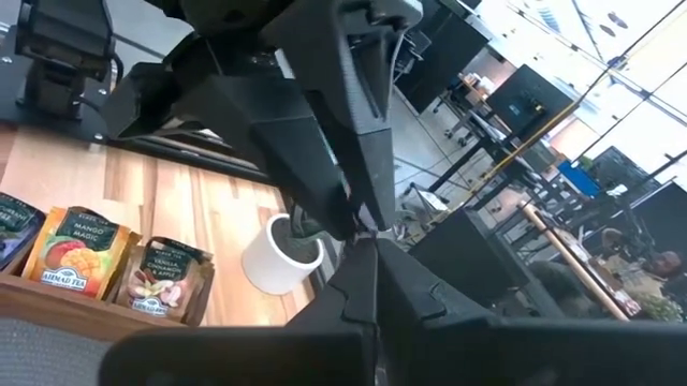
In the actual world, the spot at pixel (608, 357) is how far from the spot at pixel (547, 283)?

2.963 m

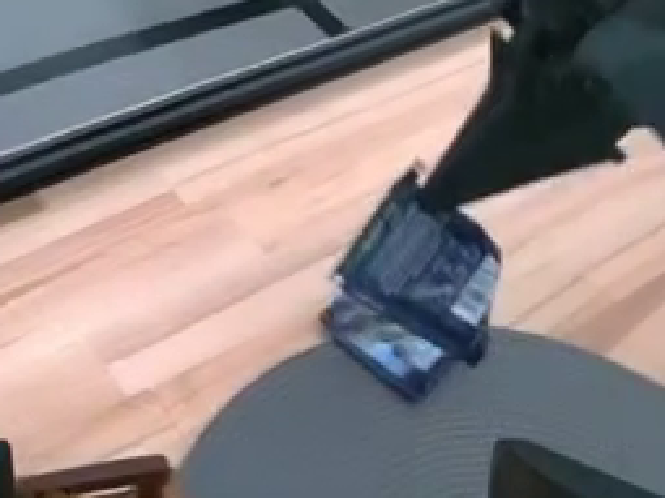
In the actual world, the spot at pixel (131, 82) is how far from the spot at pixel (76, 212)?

1.550 m

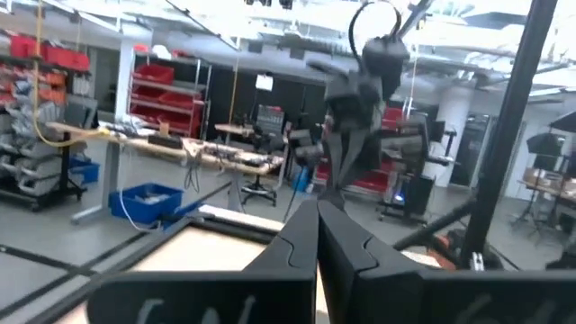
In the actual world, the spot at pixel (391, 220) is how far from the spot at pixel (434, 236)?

3.564 m

